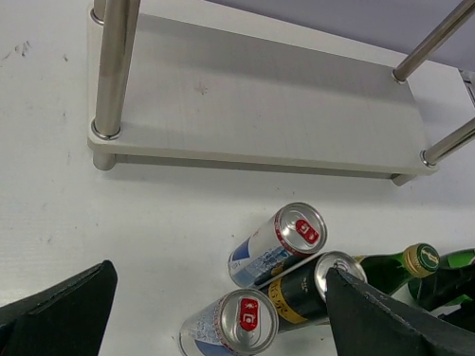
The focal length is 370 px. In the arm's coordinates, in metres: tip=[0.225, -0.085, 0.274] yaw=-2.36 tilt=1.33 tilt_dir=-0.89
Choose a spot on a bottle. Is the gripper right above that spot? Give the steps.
Bottle: at (390, 272)
Spot straight below the gripper: (131, 348)
Gap right in the picture ≈ 0.203 m
Gap up in the picture ≈ 0.062 m
Picture right, in the arm's axes = (cos(yaw), sin(yaw)) = (cos(-2.36), sin(-2.36)) = (-0.710, -0.704)
Picture up, in the arm's axes = (-sin(yaw), cos(yaw)) = (0.704, -0.710)
Move = gap right × picture right + gap up × picture up = 0.203 × (-0.710, -0.704) + 0.062 × (0.704, -0.710) = (-0.100, -0.187) m
Goal = tip + move = (0.225, -0.085) + (-0.100, -0.187) = (0.125, -0.272) m
Distance to move = √((-0.100)² + (-0.187)²) = 0.212 m
Lined up (within 0.02 m)? 0.212 ≥ 0.02, so no
